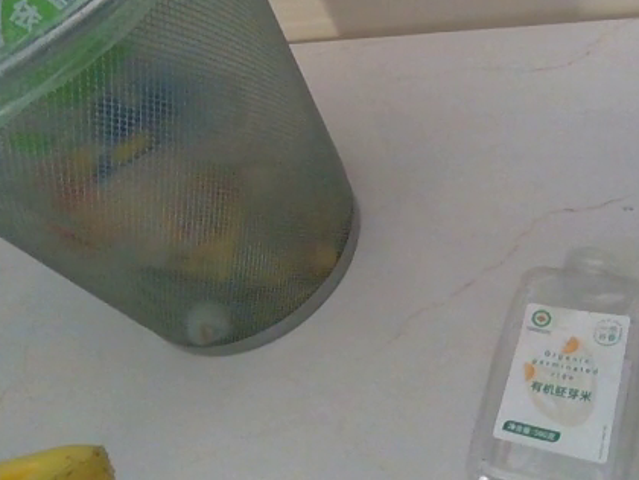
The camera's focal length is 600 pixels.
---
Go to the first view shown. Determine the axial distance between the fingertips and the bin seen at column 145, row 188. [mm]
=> About 238 millimeters
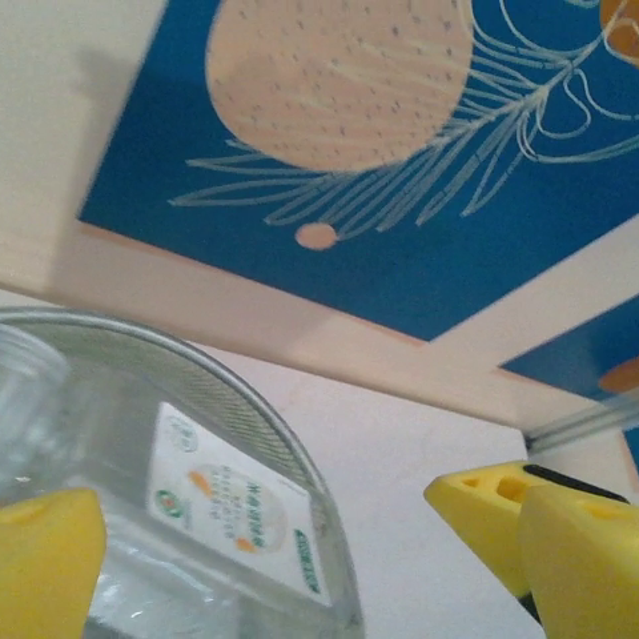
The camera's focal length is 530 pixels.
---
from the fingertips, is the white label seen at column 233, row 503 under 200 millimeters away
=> Yes
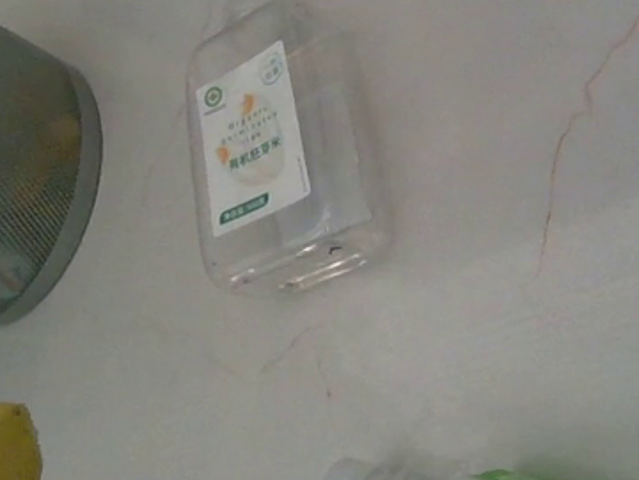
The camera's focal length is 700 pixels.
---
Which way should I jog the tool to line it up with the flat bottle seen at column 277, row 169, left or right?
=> Left
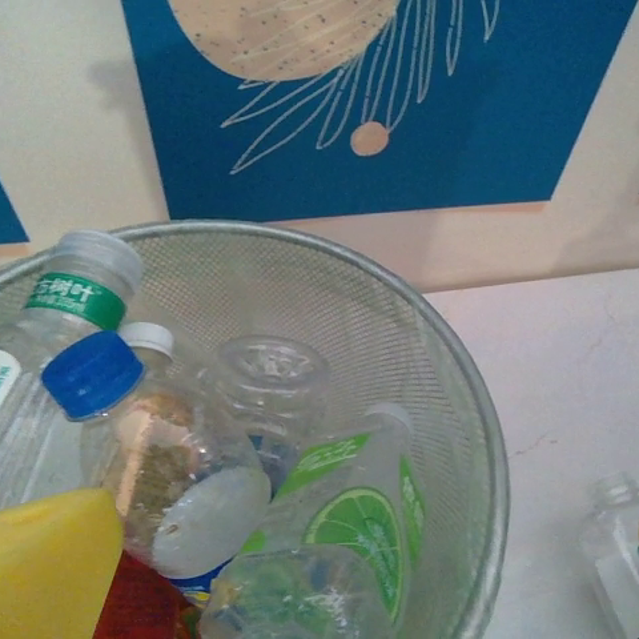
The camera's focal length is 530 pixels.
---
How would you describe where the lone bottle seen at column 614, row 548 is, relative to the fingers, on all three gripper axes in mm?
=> Right: 196 millimeters, down: 284 millimeters and forward: 235 millimeters
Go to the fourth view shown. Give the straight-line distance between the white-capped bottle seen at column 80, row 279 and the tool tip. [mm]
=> About 180 millimeters
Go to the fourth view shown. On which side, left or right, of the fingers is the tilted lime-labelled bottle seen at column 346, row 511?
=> Left
